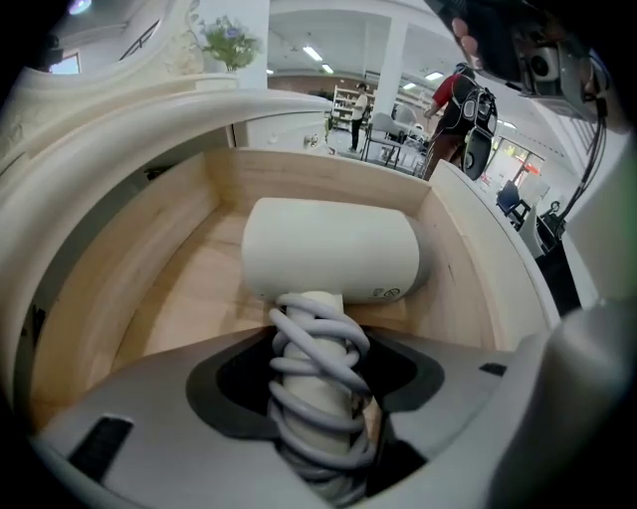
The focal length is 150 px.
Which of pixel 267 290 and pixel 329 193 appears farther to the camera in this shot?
pixel 329 193

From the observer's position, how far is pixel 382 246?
0.291 ft

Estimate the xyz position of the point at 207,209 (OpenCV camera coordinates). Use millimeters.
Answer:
(-149, -61, 173)

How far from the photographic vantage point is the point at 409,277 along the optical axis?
3.66 inches

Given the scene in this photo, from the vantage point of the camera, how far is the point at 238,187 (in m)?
0.17

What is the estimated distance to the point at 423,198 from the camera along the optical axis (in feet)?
0.45

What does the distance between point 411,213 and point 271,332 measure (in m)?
0.17

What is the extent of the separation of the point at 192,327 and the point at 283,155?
18.5 cm

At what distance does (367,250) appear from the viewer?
87 millimetres

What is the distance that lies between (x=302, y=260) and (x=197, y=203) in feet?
0.57

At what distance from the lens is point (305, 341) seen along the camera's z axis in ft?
0.21

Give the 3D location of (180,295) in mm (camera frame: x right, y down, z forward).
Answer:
(-133, 40, 113)

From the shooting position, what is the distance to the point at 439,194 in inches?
4.64

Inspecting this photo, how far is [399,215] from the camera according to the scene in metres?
0.10

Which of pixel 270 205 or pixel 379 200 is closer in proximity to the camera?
pixel 270 205

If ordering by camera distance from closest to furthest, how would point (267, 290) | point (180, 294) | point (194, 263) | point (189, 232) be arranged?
point (267, 290)
point (180, 294)
point (194, 263)
point (189, 232)

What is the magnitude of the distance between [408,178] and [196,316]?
0.783 ft

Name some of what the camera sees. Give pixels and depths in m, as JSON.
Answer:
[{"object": "hair dryer", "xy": [333, 248], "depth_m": 0.086}]
